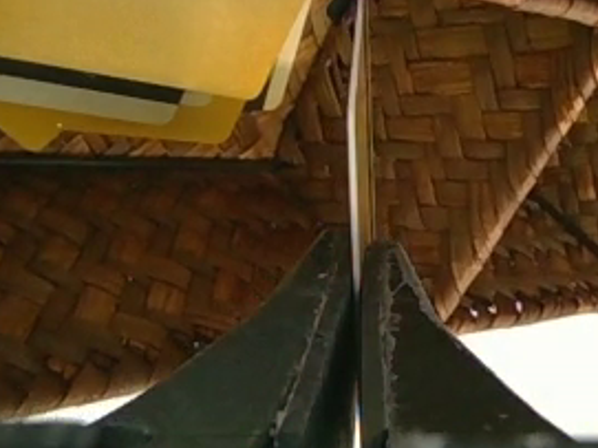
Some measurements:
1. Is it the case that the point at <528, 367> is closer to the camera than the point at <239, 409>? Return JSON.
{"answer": false}
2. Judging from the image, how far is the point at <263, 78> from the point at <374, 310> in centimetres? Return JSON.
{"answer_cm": 14.2}
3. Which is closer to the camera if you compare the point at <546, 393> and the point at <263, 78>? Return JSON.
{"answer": "point at <263, 78>"}
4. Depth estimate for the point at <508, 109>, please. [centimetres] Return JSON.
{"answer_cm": 22.0}
